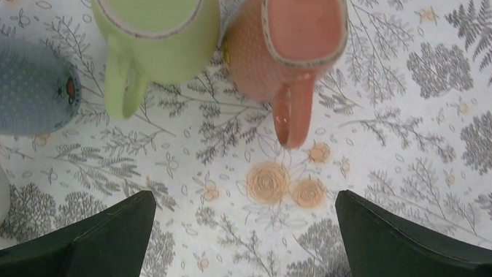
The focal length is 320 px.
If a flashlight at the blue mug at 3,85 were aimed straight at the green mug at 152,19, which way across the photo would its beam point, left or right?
right
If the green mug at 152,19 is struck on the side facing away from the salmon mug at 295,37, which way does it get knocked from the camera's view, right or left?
right
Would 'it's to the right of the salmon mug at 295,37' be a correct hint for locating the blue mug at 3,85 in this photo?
no
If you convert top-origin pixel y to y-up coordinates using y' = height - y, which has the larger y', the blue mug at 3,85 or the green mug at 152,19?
the green mug
